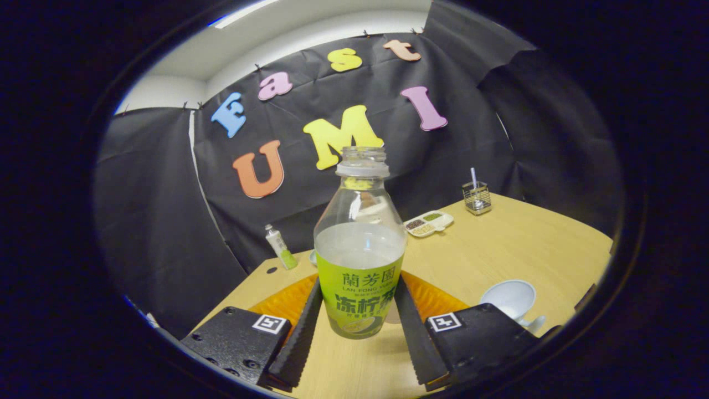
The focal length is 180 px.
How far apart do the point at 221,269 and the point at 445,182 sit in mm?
1246

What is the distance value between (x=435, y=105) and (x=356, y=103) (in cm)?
40.2

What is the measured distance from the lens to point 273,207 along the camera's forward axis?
80.8 cm

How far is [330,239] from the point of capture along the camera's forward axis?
100 mm

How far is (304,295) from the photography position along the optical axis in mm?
103

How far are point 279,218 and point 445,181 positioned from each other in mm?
834

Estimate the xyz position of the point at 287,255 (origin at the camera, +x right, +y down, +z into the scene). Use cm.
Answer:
(-27.0, 22.3, 60.3)

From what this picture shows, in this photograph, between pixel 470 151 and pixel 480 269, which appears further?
pixel 470 151

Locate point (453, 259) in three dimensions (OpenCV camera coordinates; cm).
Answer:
(21.9, 15.1, 35.6)

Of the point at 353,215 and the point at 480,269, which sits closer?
the point at 353,215

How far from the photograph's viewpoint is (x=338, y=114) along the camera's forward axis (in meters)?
0.75

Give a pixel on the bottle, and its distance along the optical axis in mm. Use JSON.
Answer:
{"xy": [360, 261], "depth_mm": 94}

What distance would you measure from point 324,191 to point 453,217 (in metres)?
0.57

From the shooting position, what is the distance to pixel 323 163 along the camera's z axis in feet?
2.62

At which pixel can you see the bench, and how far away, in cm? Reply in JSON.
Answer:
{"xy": [498, 255], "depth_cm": 28.4}

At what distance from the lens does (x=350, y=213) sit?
10.1cm

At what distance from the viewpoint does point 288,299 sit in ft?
0.31

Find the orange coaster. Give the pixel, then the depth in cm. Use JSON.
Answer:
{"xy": [287, 302], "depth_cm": 9.1}

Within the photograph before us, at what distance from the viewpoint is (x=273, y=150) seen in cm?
78.1

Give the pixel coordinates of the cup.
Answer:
(512, 300)

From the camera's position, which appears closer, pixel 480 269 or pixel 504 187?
pixel 480 269
